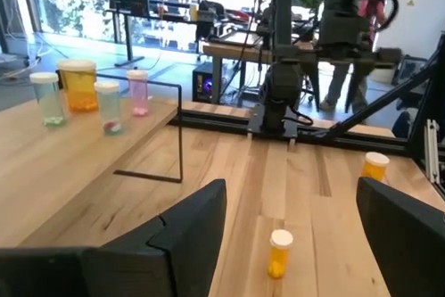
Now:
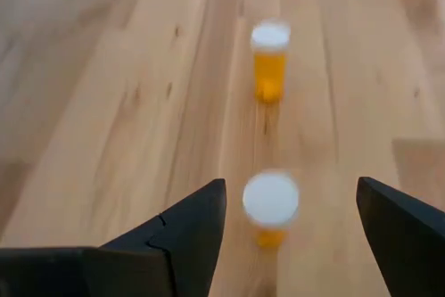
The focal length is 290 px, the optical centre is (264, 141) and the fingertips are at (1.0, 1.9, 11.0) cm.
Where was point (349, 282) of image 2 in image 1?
out of view
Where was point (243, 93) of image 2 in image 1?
[259, 269]
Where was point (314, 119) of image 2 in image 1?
[305, 293]
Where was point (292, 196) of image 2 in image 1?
out of view
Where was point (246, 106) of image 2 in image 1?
[261, 279]
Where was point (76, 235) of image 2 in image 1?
out of view
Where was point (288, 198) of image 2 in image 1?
out of view
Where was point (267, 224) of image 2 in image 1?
out of view
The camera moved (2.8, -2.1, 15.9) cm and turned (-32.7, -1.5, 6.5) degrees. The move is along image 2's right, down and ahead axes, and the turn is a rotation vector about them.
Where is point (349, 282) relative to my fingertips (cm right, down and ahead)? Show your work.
Same point in image 1: out of view, so can't triangulate
Estimated depth ~ 17.2 cm
Right of the camera = (x - centre x) * depth / focal length = (349 - 264) * 17.2 / 290 = 5.0 cm
Down from the camera = (y - centre y) * depth / focal length = (282 - 141) * 17.2 / 290 = 8.4 cm
From the fingertips = (right, down, depth) - fingertips = (5.0, 8.4, 17.2) - (1.0, 1.9, 11.0) = (4.0, 6.5, 6.2) cm
Between the fingers? no
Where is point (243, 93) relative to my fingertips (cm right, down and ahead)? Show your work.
Same point in image 1: (259, 269)
Lens distortion: small
Corrected for the turn = (259, 269) rotated by (32.7, 1.5, -6.5) degrees = (271, 95)
Disparity in x = 271 - 243 = 28 px
Pixels from centre = 271 - 264 = 7 px
Depth = (focal length * move right - pixels from centre * move ahead) / disparity = (290 * 2.8 - 7 * 15.9) / 28 = (812 - 111.3) / 28 = 700.7 / 28 = 25.0 cm
Right of the camera = (x - centre x) * depth / focal length = (243 - 264) * 25.0 / 290 = -1.8 cm
Down from the camera = (y - centre y) * depth / focal length = (93 - 141) * 25.0 / 290 = -4.1 cm
From the fingertips = (right, down, depth) - fingertips = (-1.8, -4.1, 25.0) - (1.0, 1.9, 11.0) = (-2.8, -6.0, 14.0) cm
Between the fingers? no
